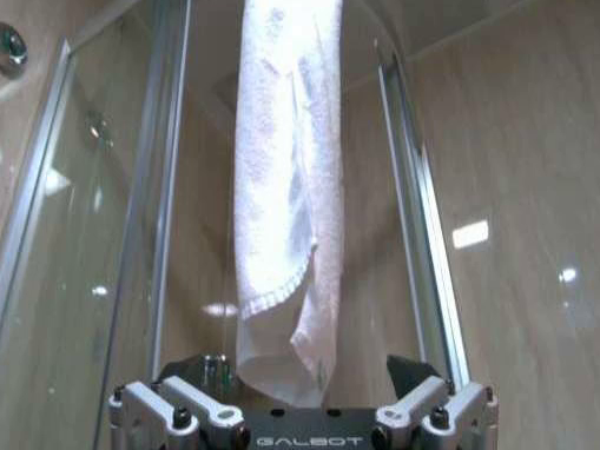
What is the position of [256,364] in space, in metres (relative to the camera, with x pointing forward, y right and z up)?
(0.509, -0.060, -0.141)

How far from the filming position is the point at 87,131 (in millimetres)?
994

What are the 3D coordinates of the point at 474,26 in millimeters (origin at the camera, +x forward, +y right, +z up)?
(1532, 668, 573)

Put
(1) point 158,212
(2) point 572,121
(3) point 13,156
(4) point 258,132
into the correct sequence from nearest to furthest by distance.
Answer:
1. (4) point 258,132
2. (1) point 158,212
3. (3) point 13,156
4. (2) point 572,121

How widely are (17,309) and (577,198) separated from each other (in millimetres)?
1457

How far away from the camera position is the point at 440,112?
1.46 meters

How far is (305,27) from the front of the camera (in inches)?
27.05

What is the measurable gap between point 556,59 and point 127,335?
1.45 m

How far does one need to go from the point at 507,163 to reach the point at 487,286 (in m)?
0.33

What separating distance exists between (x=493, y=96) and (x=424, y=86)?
0.823 feet

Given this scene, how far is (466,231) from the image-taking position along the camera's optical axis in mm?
1254

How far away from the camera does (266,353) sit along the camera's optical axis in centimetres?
49.3

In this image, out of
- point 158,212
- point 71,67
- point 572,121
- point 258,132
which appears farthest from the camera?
point 572,121

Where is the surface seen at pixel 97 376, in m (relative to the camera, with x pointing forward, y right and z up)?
(0.606, -0.336, -0.188)

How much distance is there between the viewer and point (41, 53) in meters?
1.00

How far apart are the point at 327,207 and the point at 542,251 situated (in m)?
0.92

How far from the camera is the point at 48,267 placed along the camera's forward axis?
2.627 feet

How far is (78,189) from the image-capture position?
2.974ft

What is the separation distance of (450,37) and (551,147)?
0.54m

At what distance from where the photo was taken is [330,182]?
0.52 meters

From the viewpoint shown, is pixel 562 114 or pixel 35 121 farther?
pixel 562 114

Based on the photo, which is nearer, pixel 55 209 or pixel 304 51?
pixel 304 51

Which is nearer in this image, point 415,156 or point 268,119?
point 268,119
